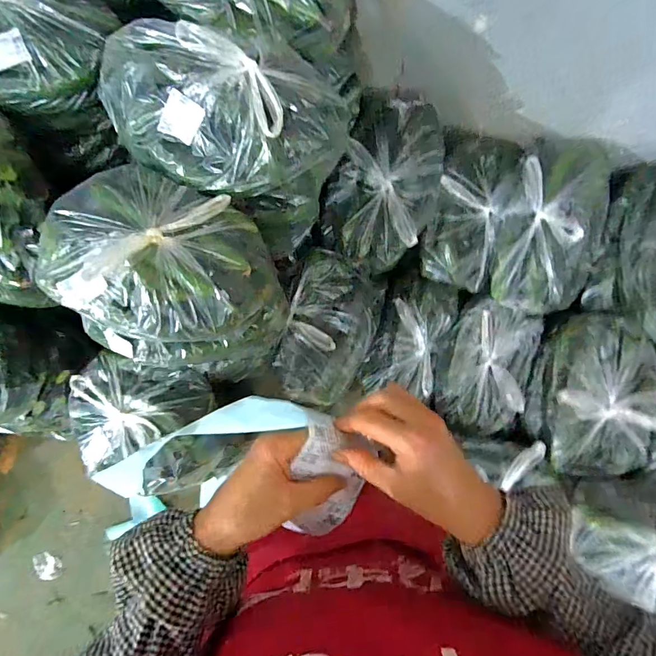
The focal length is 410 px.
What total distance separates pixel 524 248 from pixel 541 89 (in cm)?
32.7

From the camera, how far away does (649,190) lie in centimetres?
85.9

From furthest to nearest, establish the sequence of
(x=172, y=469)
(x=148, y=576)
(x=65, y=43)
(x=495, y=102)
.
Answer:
(x=495, y=102) → (x=172, y=469) → (x=65, y=43) → (x=148, y=576)

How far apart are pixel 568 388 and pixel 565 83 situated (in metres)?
0.63

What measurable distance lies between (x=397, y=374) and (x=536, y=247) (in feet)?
1.43

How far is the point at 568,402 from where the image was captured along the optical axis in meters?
0.87

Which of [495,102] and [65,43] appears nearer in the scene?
[65,43]

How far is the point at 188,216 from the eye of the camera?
641 mm

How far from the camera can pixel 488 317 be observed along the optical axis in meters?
0.99

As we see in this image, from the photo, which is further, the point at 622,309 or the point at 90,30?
the point at 622,309

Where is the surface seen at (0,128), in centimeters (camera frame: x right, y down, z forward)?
(-52.7, -32.2, 65.8)

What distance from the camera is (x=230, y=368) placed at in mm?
872

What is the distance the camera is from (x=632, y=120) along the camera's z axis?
82.9 centimetres

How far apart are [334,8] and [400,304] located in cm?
62.3

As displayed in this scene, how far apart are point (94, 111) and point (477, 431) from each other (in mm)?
1033

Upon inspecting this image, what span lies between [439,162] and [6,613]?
1.76m

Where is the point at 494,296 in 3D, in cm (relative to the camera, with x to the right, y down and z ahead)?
(39.2, -7.5, 96.2)

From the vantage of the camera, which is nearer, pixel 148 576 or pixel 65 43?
pixel 148 576

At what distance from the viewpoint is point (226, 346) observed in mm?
731

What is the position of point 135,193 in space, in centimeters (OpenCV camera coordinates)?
(-30.1, -21.1, 63.9)

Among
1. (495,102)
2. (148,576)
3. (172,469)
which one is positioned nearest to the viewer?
(148,576)

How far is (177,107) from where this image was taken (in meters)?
0.59

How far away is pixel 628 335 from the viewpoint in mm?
881
